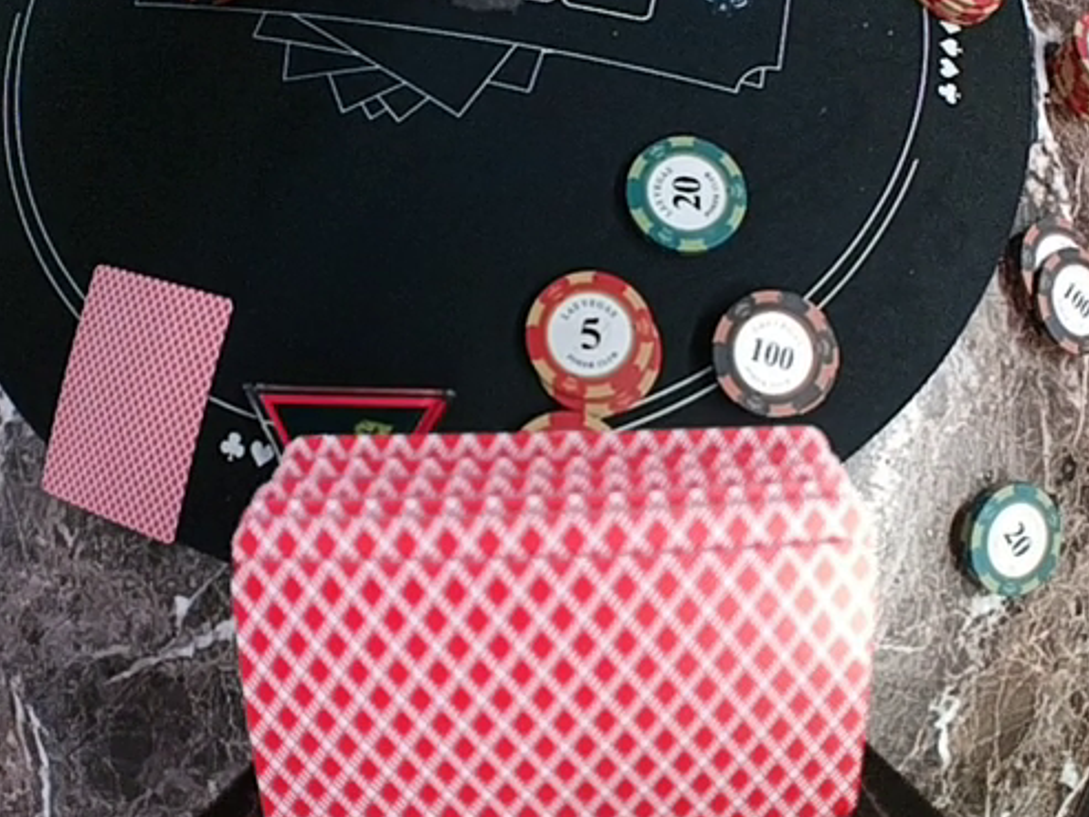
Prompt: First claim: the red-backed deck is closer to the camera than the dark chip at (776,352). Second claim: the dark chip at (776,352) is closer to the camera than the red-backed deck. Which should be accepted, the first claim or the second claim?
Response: the first claim

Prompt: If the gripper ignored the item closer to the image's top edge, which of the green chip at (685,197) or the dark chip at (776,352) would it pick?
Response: the dark chip

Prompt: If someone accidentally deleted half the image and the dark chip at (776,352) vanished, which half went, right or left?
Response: right

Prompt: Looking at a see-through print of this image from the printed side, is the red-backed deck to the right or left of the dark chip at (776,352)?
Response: left

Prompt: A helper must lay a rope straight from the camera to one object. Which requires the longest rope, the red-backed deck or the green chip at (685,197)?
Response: the green chip

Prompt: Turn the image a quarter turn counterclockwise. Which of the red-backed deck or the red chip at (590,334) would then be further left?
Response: the red chip

